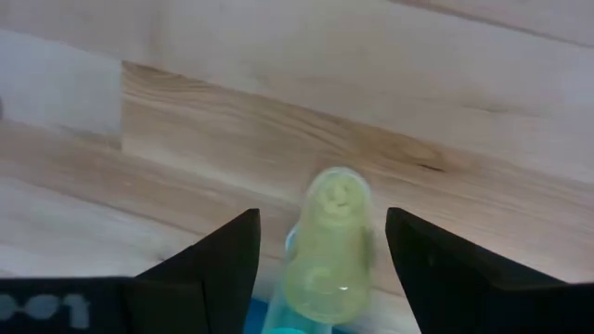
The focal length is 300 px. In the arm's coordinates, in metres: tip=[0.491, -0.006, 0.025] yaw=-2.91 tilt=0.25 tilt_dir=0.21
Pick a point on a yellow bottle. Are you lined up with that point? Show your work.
Yellow bottle: pixel (337, 203)
Where the gripper would land: (335, 199)
Error right in the picture: about 0.001 m
Error up in the picture: about -0.002 m
Picture right, in the arm's axes = (cos(yaw), sin(yaw)) = (cos(-2.91), sin(-2.91)) = (-0.973, -0.230)
Picture up, in the arm's axes = (-sin(yaw), cos(yaw)) = (0.230, -0.973)
Move = error right * picture right + error up * picture up = 0.001 * (-0.973, -0.230) + (-0.002) * (0.230, -0.973) = (-0.001, 0.002) m
Goal = tip + move = (0.491, -0.006) + (-0.001, 0.002) = (0.490, -0.004) m
Length of the move = sqrt((-0.001)^2 + 0.002^2) = 0.002 m
Lined up (within 0.02 m)? 0.002 < 0.02, so yes
